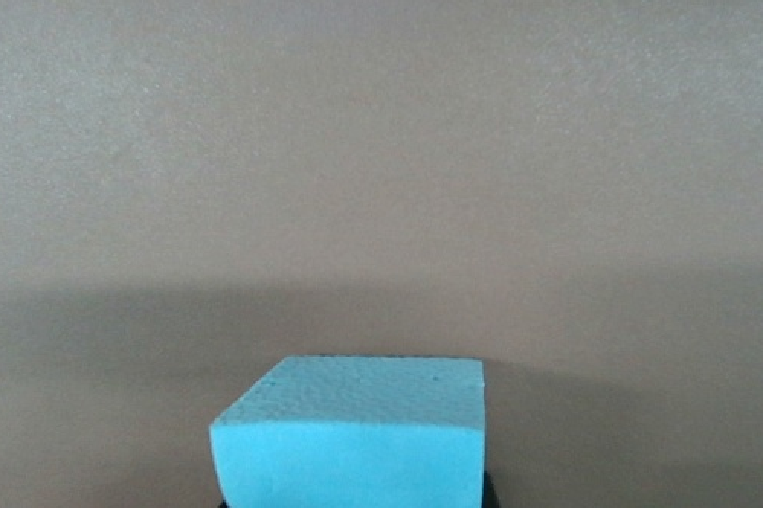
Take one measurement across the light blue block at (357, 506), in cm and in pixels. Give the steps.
True span ≈ 5.6 cm
Opposite edges: (231, 506), (479, 506)
Span in the image = 479 − 231 = 248 px
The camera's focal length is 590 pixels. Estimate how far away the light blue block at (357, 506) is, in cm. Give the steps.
Distance from the camera = focal length × true span / span in the image = 590 × 5.6 / 248 = 13.3 cm
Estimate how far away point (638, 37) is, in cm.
16.0
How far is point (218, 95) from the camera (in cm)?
17.1
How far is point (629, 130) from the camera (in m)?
0.164
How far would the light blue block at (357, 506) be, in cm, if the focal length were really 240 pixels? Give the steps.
Distance from the camera = focal length × true span / span in the image = 240 × 5.6 / 248 = 5.4 cm
